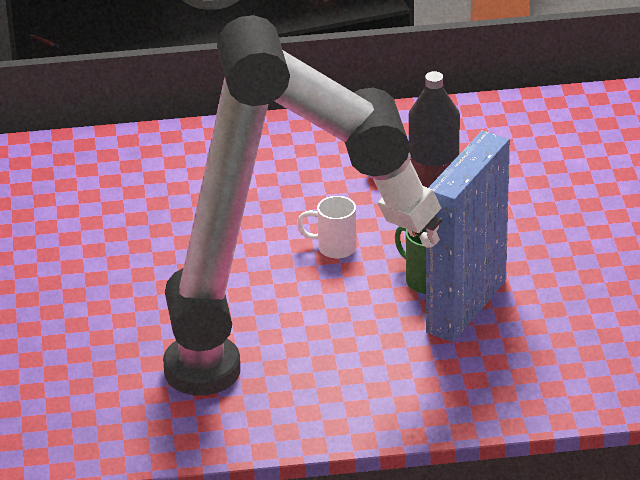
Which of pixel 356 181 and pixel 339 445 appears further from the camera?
pixel 356 181

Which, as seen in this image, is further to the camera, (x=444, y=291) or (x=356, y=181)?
(x=356, y=181)

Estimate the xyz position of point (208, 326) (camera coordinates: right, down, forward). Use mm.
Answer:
(-179, 139, 4233)

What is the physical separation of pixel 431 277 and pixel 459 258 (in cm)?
6.3

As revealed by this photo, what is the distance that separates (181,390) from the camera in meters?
4.31

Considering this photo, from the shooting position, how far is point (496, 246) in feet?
14.57

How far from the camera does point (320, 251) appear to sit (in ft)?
15.10

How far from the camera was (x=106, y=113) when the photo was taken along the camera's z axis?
16.332 ft

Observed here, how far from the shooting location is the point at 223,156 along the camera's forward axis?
4064mm

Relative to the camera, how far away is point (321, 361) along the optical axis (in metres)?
4.37

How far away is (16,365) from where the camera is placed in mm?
4381

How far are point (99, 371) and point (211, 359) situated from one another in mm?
200

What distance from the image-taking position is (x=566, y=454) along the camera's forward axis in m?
5.53

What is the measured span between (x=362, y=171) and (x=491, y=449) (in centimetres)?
49.9

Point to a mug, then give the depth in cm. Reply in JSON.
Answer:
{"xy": [333, 226], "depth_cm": 454.8}

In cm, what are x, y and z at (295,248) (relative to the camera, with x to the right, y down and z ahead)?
(-4.3, 1.5, 461.4)

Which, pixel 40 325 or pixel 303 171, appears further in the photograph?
pixel 303 171

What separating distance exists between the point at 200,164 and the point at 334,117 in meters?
0.81
